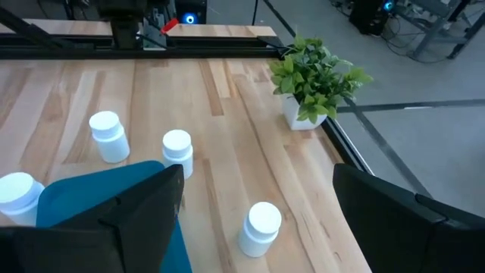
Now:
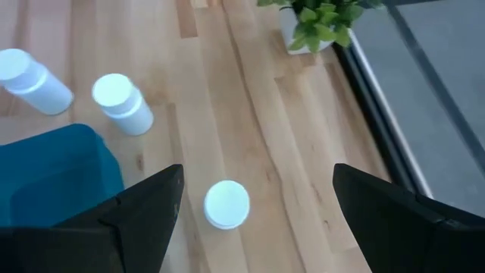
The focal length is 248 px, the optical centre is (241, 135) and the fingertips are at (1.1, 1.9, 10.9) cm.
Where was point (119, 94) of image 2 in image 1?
[182, 142]
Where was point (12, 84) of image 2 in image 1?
[100, 134]
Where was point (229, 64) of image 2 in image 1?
[249, 134]
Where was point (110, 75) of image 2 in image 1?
[175, 131]
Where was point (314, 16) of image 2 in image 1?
[312, 100]
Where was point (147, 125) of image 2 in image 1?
[189, 173]
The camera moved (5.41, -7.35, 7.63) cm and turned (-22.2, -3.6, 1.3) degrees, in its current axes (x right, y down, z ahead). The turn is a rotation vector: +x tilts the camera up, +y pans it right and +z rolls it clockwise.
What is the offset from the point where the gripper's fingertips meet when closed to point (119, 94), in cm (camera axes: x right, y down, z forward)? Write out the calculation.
Match in image 1: (182, 142)
Lens distortion: small
Without the rotation = (182, 142) rotated by (22.2, 3.6, -1.3) degrees = (194, 44)
Shift in x = 194 - 119 = 75 px
Pixels from centre = 194 - 241 = -47 px
Depth = (focal length · move right - pixels from centre · move ahead) / shift = (248 · 5.41 - (-47) · 7.63) / 75 = (1341.68 - (-358.61)) / 75 = 1700.29 / 75 = 22.7 cm
Right of the camera = (x - centre x) · depth / focal length = (119 - 241) · 22.7 / 248 = -11.2 cm
Down from the camera = (y - centre y) · depth / focal length = (94 - 135) · 22.7 / 248 = -3.8 cm
Offset = (right, down, depth) - fingertips = (-11.2, -3.8, 22.7) - (1.1, 1.9, 10.9) = (-12.3, -5.7, 11.8) cm
Between the fingers? no
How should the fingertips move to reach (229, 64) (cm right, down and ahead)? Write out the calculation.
Match in image 1: (249, 134)
Lens distortion: small
Without the rotation = (249, 134) rotated by (22.2, 3.6, -1.3) degrees = (265, 32)
Shift in x = 265 - 229 = 36 px
Pixels from centre = 265 - 241 = 24 px
Depth = (focal length · move right - pixels from centre · move ahead) / shift = (248 · 5.41 - 24 · 7.63) / 36 = (1341.68 - 183.12) / 36 = 1158.56 / 36 = 32.2 cm
Right of the camera = (x - centre x) · depth / focal length = (229 - 241) · 32.2 / 248 = -1.6 cm
Down from the camera = (y - centre y) · depth / focal length = (64 - 135) · 32.2 / 248 = -9.2 cm
Offset = (right, down, depth) - fingertips = (-1.6, -9.2, 32.2) - (1.1, 1.9, 10.9) = (-2.7, -11.1, 21.3) cm
Between the fingers? no
